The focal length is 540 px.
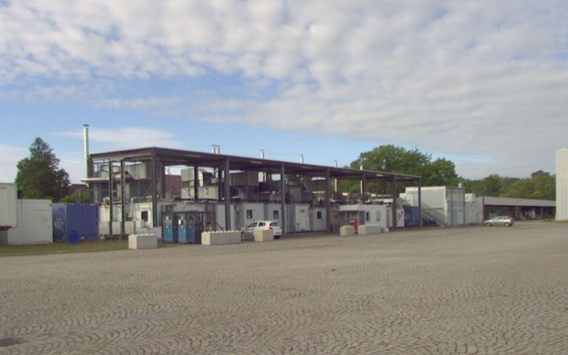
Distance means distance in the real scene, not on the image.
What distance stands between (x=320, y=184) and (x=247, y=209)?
12.3 metres

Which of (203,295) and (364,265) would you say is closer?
(203,295)

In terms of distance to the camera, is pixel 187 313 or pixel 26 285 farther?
pixel 26 285

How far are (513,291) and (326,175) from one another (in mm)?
47348

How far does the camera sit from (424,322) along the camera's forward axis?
27.0 ft

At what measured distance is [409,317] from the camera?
8.70 meters

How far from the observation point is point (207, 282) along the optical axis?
1364 cm

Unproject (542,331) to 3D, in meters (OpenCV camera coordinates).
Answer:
(3.35, 1.96, 7.27)

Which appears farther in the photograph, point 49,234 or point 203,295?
point 49,234

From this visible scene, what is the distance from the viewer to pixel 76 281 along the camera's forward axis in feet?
48.8

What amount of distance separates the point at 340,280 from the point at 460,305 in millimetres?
3986

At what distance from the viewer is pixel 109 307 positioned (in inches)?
412

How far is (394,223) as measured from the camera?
70.1 meters

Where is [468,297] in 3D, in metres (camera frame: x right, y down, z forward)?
(3.41, 2.18, 10.34)

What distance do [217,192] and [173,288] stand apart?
40074 millimetres

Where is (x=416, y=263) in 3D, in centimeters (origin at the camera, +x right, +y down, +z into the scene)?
(416, 266, 1758)

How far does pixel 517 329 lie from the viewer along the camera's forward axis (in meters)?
7.51

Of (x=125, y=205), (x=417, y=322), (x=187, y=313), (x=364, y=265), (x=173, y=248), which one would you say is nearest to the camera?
(x=417, y=322)

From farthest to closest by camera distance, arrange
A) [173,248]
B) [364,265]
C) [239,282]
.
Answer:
[173,248]
[364,265]
[239,282]

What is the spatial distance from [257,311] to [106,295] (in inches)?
176

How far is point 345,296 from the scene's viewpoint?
11082mm

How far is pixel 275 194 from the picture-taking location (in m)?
61.1

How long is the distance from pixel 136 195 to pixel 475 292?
35624 mm
